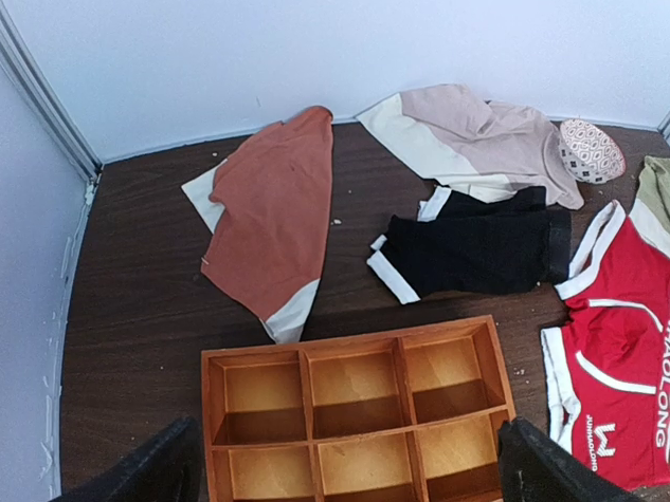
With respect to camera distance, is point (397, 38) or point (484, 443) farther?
point (397, 38)

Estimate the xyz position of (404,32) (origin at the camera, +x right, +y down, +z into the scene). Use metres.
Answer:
(0.091, -0.292, 0.407)

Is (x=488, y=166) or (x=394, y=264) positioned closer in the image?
(x=394, y=264)

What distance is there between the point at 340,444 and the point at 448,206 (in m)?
0.293

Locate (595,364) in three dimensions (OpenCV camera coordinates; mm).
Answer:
(293, 126, 312)

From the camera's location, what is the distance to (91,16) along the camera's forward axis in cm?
31.4

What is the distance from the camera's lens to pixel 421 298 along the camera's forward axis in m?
0.368

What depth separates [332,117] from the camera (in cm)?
52.3

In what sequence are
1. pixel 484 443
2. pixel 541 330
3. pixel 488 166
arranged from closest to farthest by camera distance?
pixel 484 443, pixel 541 330, pixel 488 166

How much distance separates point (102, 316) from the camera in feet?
1.200

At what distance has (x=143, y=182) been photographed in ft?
1.537

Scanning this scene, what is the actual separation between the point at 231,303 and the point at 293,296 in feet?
0.230

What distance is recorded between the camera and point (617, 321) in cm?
32.9

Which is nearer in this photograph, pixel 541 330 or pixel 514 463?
pixel 514 463

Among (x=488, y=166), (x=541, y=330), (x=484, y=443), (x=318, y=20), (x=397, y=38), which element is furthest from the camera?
(x=488, y=166)

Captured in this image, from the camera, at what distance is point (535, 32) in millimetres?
398

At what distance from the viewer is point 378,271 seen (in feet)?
1.224

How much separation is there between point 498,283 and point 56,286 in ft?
1.820

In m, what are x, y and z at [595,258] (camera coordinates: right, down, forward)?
(0.343, 0.008, 0.383)

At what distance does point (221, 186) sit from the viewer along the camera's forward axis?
430 mm

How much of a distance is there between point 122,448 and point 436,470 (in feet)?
1.059

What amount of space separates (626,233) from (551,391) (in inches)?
10.64

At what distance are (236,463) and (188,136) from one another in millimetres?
464
